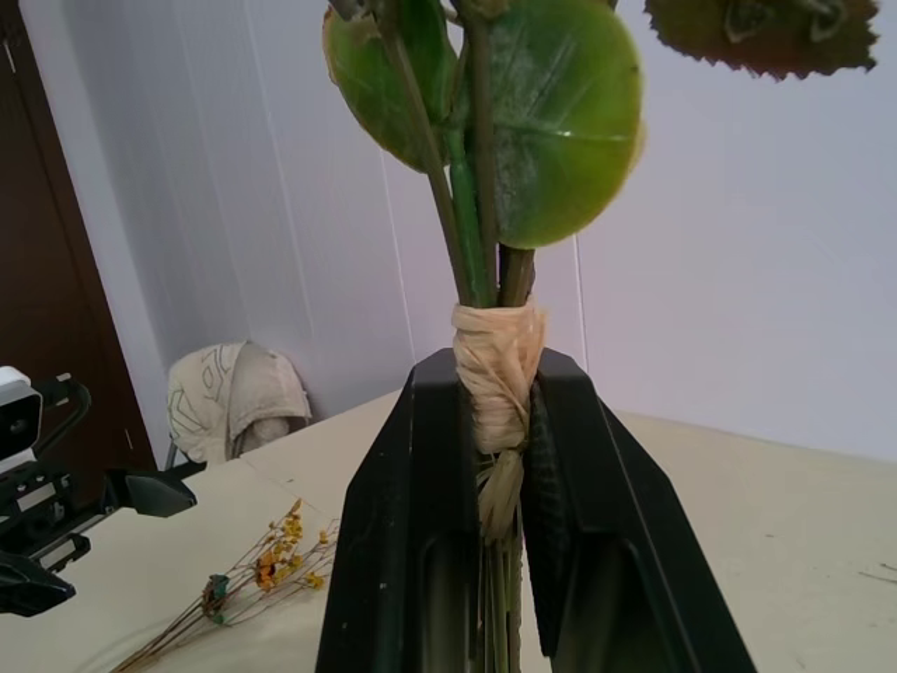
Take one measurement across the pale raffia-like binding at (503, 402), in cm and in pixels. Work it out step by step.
Real size ≈ 3.1 cm
Opposite edges: (499, 309), (510, 525)
Size in the image = √((510 - 499)² + (525 - 309)²) = 216 px
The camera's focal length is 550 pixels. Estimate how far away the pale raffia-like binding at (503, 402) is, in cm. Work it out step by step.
Depth = focal length × real size / size in the image = 550 × 3.1 / 216 = 7.9 cm
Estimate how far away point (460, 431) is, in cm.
6.7
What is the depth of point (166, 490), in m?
0.287
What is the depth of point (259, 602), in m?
0.477
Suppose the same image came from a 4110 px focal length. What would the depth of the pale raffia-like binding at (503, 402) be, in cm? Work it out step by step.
Depth = focal length × real size / size in the image = 4110 × 3.1 / 216 = 59.0 cm
